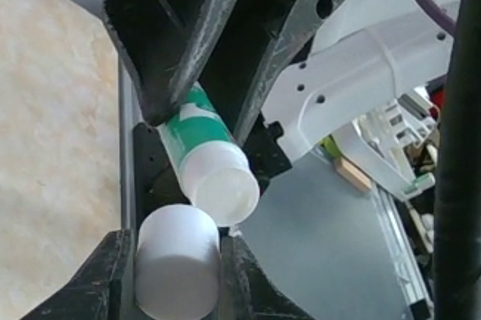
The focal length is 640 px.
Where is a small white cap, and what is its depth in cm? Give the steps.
Location: (217, 179)
Endpoints: (191, 151), (251, 211)
Span in the image = √((251 - 191)² + (211 - 151)²) = 85 px
Actual span ≈ 2.2 cm
Distance = focal length · actual span / span in the image = 640 · 2.2 / 85 = 16.6 cm
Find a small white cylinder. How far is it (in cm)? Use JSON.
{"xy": [179, 236], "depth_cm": 13.8}
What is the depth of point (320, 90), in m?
0.507
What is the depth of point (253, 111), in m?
0.213
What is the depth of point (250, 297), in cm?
10.3
